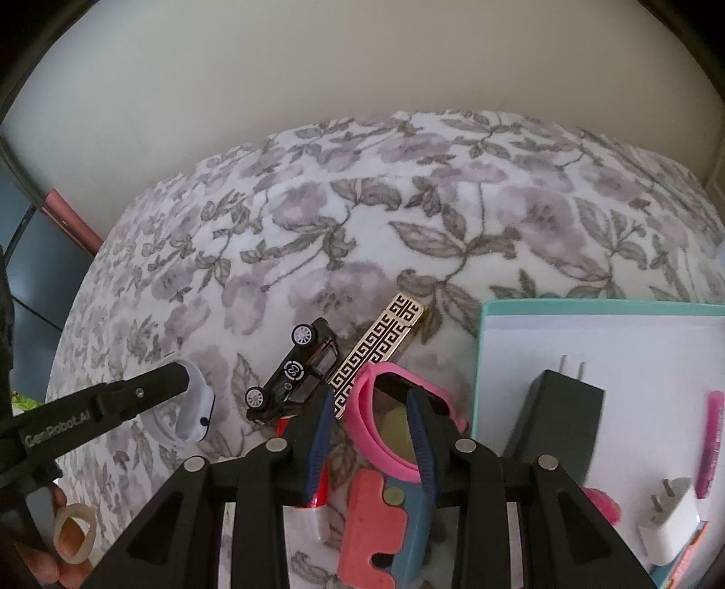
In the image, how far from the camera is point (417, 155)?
0.24 metres

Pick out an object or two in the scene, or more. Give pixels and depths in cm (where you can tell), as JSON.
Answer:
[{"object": "red tube", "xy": [321, 492]}, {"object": "teal tray", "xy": [589, 308], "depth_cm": 11.6}, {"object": "white plug", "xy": [666, 521]}, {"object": "gold patterned bar", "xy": [376, 354], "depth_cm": 15.0}, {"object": "pink watch", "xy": [394, 431], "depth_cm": 13.2}, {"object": "pink pen", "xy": [712, 444]}]

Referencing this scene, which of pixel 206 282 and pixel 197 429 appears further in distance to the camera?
pixel 206 282

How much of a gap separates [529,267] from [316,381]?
15.1cm

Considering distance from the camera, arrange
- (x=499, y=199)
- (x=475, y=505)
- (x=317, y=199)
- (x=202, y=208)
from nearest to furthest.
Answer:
1. (x=475, y=505)
2. (x=499, y=199)
3. (x=317, y=199)
4. (x=202, y=208)

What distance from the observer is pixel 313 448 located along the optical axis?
0.08 meters

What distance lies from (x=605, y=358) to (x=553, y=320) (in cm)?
4.6

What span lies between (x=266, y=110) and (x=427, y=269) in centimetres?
41.2

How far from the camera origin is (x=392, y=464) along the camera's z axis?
0.11 metres

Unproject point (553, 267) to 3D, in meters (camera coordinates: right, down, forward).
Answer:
(0.126, -0.035, 0.156)

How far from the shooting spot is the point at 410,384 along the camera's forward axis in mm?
131

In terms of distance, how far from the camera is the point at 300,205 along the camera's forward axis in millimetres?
234

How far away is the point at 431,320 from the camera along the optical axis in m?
0.16

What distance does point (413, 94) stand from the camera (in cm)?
28.8

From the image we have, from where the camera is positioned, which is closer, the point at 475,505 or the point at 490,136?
the point at 475,505

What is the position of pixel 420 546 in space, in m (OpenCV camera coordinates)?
(0.026, 0.110, 0.100)

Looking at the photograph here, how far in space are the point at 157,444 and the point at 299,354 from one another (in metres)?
0.18

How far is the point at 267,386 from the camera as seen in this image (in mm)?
141
